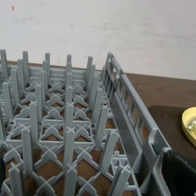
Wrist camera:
> Does the TCP fall short of the grey dishwasher rack seen at (43, 119) after 30 cm along its heading? Return a boolean.
false
> Looking at this frame, should the TCP go left to align with the grey dishwasher rack seen at (43, 119)? Return a boolean.
true
